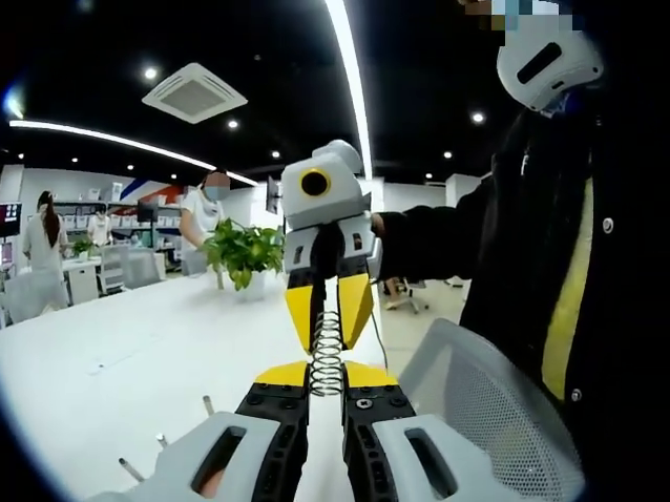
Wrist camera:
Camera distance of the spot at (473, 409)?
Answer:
About 0.176 metres.
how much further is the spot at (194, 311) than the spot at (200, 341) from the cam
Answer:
About 0.205 metres.
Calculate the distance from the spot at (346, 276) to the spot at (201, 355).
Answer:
About 0.466 metres.
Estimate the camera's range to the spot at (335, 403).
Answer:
About 0.311 metres.
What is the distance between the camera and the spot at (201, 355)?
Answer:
About 0.406 metres.
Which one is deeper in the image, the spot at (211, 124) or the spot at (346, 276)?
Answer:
The spot at (211, 124).
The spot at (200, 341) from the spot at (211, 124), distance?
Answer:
About 3.778 metres.
